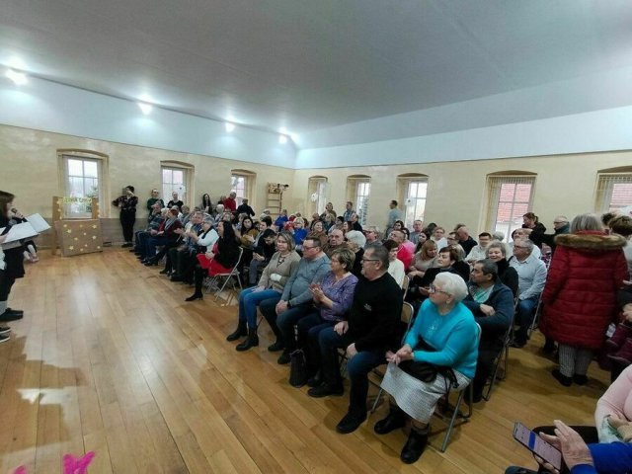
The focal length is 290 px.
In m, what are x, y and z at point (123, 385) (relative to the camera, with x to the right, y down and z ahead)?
(-1.59, 1.23, 2.40)

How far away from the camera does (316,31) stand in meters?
3.91

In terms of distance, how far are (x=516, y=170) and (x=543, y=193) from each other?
2.26 ft

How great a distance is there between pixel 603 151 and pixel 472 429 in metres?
5.68

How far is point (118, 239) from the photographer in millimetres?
8367

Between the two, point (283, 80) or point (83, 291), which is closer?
point (83, 291)

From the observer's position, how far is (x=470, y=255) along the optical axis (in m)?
4.23

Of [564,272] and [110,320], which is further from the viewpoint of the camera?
[110,320]

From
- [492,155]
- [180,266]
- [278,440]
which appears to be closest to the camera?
[278,440]

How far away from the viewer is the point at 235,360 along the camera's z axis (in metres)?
2.85

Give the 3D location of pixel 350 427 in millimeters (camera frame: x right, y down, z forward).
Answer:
(239, 1335, 2041)

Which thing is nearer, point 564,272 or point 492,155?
point 564,272

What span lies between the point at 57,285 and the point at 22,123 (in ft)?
15.5

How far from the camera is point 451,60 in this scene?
4.38 m

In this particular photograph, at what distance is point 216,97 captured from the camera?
712 centimetres

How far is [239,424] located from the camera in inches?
80.9

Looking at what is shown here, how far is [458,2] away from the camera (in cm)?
314

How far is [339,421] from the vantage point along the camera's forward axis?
2.14m

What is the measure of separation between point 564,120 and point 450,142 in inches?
86.1

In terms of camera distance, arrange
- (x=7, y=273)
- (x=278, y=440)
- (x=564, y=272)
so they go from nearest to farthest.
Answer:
(x=278, y=440), (x=564, y=272), (x=7, y=273)

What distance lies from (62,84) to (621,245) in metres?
10.4

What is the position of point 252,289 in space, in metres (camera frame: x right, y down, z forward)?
(-0.74, 0.61, 3.36)

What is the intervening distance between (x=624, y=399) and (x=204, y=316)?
12.5ft
